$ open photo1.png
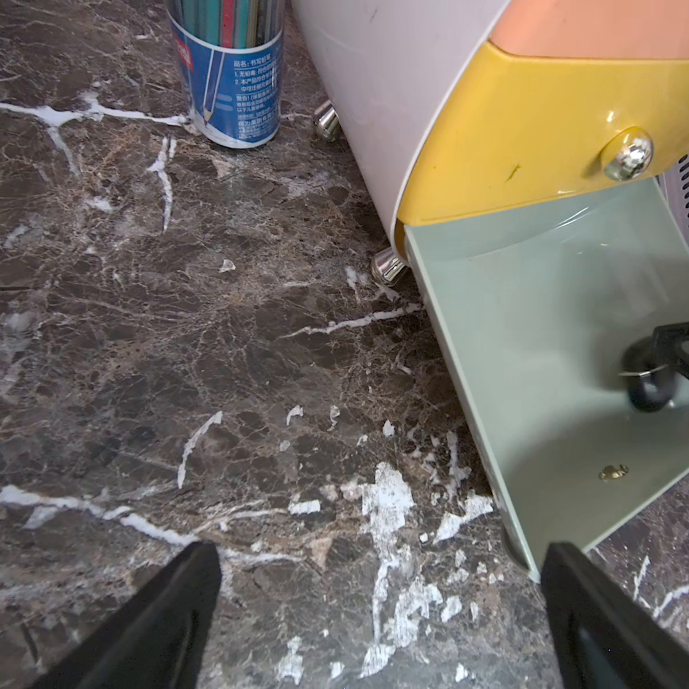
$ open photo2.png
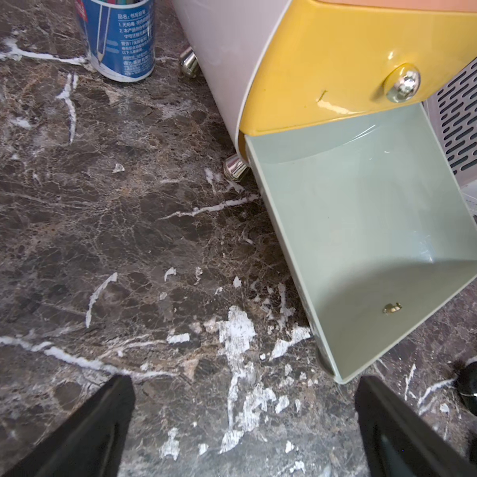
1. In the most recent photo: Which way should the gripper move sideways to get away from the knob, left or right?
left
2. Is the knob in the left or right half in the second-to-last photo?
right
